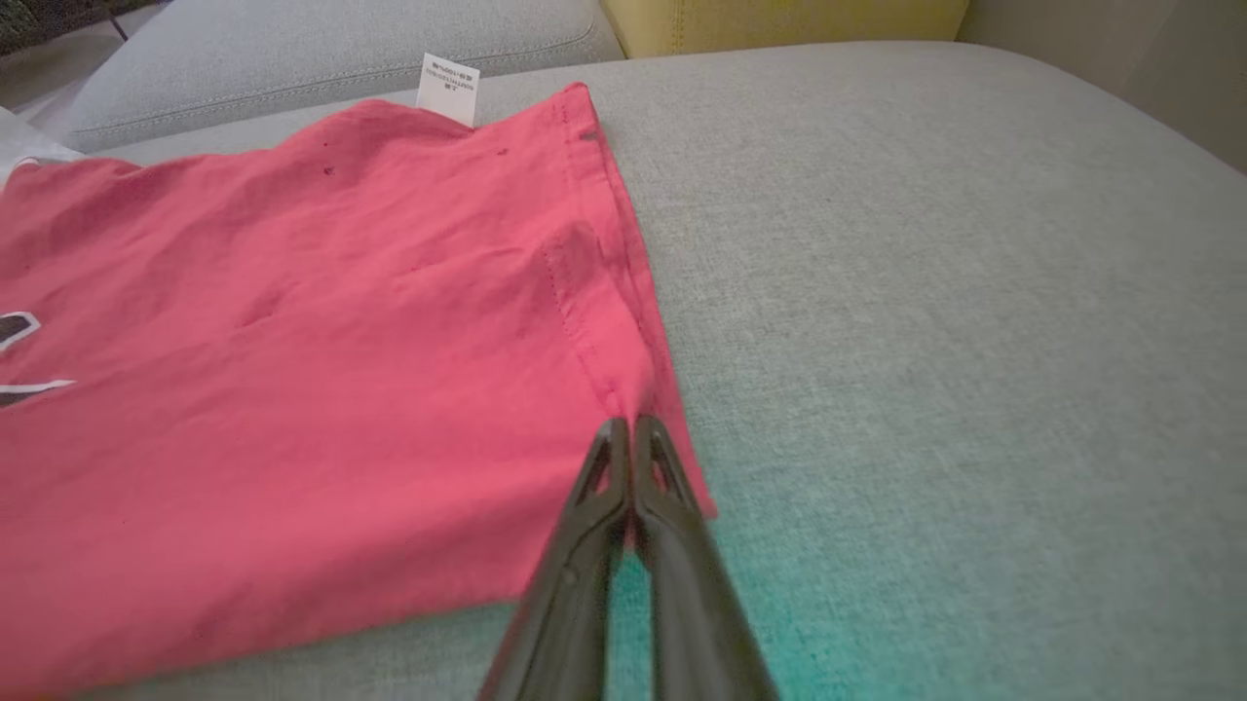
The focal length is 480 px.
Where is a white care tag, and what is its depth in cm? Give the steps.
Pixel: (447, 89)
Opposite edges: (441, 114), (458, 63)
Apparent span = √((458 − 441)² + (114 − 63)²) = 54 px
Real span ≈ 2.6 cm
Distance from the camera = focal length × real span ÷ apparent span = 480 × 2.6 ÷ 54 = 23.1 cm
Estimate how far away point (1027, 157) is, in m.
0.210
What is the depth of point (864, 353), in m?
0.147
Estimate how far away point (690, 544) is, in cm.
7.1
